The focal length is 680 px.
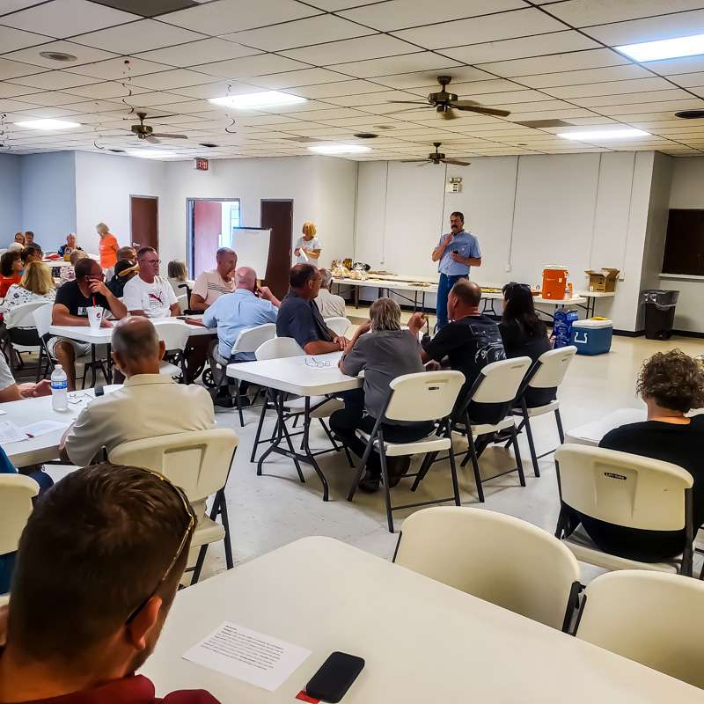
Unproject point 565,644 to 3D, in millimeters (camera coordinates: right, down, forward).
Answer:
(443, 607, 1410)

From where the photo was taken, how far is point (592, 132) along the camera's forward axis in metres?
8.65

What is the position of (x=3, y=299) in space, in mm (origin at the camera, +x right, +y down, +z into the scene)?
(-3445, -518, 6730)

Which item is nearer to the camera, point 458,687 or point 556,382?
point 458,687

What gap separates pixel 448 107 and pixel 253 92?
81.9 inches

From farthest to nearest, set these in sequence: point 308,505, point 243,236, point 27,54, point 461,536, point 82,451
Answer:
point 243,236
point 27,54
point 308,505
point 82,451
point 461,536

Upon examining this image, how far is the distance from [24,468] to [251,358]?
2.41 m

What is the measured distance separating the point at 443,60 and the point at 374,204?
27.5 feet

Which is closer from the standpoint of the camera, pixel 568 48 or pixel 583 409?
pixel 568 48

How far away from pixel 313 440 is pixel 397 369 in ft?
4.98

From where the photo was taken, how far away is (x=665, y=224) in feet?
36.6

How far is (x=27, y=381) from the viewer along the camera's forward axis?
262 inches

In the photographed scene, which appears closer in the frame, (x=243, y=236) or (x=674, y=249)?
(x=243, y=236)

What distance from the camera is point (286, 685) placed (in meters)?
1.26

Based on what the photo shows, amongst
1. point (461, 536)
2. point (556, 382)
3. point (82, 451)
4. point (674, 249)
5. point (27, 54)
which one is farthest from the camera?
point (674, 249)

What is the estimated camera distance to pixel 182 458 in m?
2.39

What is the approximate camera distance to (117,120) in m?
9.16

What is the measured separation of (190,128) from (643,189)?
6.87m

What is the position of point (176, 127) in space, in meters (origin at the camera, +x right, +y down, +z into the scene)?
(-2.49, -3.18, 9.62)

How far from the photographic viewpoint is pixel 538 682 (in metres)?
1.29

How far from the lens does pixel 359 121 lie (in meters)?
8.32

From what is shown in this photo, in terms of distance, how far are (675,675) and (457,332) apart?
290 centimetres

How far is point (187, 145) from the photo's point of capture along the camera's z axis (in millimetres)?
12062
